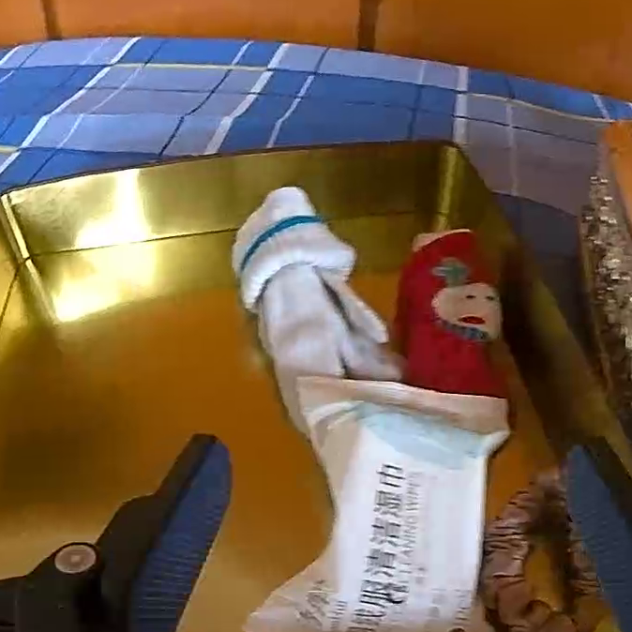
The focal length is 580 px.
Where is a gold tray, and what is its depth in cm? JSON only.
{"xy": [83, 403], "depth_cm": 24.2}
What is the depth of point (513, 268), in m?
0.270
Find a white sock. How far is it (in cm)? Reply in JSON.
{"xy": [299, 281], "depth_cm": 25.9}
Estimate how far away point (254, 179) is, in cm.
31.5
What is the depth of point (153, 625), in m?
0.069
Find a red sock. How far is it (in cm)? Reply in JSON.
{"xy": [449, 319], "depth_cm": 25.3}
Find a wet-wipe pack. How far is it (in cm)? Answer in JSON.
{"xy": [393, 534], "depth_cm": 17.2}
